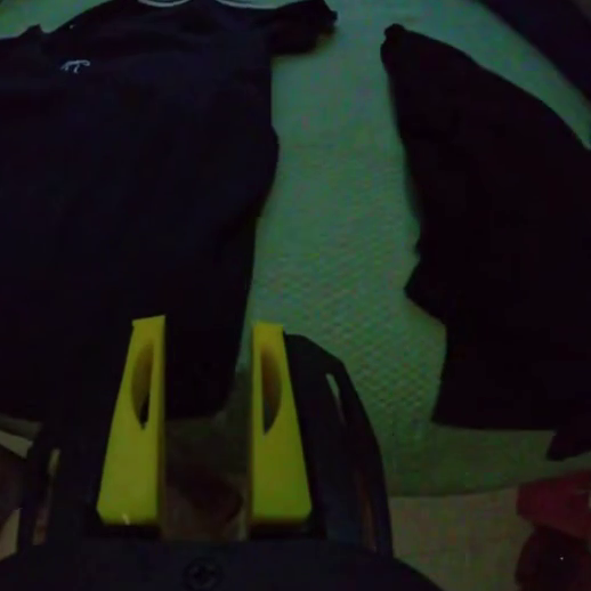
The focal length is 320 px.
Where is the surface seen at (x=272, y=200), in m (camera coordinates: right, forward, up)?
(-0.019, 0.291, 0.087)

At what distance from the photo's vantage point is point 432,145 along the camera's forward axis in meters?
0.315

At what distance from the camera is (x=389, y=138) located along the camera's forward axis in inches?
13.33

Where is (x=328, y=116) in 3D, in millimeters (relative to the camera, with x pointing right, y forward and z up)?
(44, 338, 197)

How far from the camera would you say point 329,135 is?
0.326 m

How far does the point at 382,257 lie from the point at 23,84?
0.550 metres

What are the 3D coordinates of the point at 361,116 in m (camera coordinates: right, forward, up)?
(0.083, 0.347, 0.202)

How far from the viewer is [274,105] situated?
0.337 meters

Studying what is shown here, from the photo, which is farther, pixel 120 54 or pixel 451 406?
pixel 120 54

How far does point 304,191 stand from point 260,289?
105mm

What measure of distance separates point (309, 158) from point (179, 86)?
18.8 centimetres

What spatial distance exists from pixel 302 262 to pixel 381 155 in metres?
0.156

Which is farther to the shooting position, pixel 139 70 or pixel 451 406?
pixel 139 70

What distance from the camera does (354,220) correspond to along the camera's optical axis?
11.43 inches

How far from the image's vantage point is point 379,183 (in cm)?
30.9

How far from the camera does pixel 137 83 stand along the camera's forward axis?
1.082 ft

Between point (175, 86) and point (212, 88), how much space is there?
4.8cm

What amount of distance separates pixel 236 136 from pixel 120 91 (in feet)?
0.594

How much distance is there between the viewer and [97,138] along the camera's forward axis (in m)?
0.290

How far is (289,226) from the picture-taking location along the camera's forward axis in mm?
282
